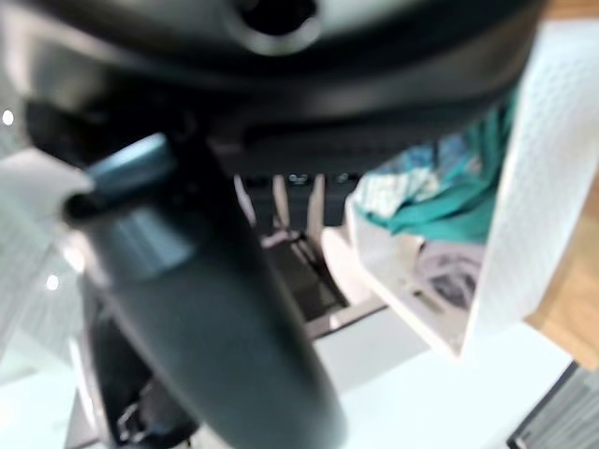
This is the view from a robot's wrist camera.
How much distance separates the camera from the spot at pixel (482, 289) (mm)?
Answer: Somewhere near 288 mm.
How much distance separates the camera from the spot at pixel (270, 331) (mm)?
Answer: Somewhere near 67 mm.
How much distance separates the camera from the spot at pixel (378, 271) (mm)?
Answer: Somewhere near 488 mm.
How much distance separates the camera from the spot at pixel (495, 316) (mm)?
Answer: Somewhere near 326 mm.
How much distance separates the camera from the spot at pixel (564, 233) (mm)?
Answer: Somewhere near 295 mm.
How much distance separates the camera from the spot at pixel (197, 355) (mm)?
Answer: Somewhere near 61 mm.
